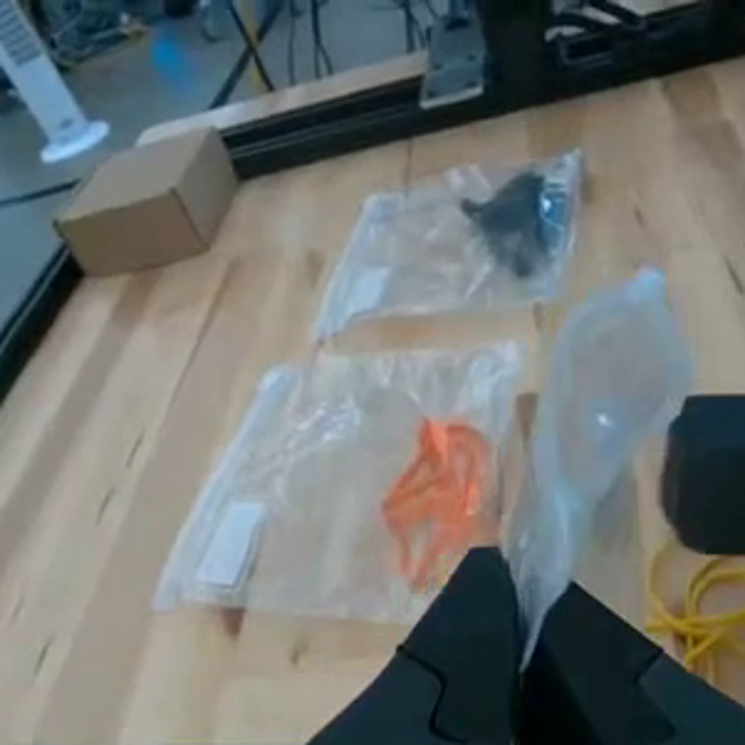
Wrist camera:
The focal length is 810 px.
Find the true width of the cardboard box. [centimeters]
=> 13.6cm.
